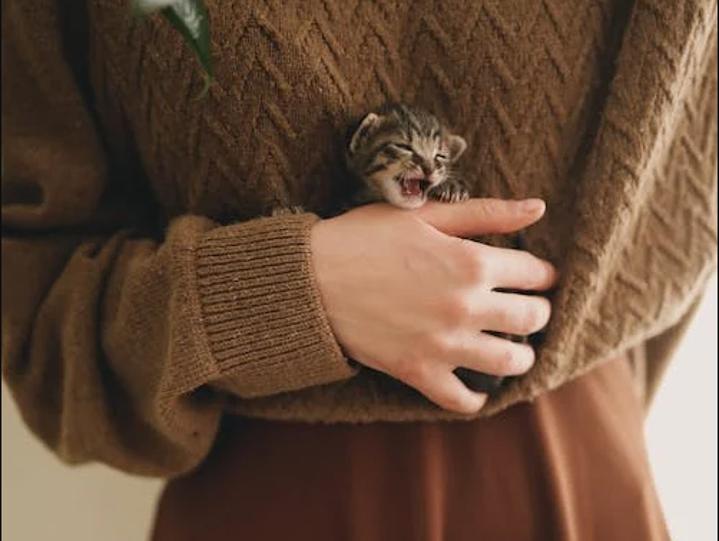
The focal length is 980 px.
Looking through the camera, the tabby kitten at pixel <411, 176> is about 54.4 centimeters away.
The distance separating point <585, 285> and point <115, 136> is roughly 28.6 centimeters.
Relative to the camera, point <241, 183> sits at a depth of 53.7 centimeters.
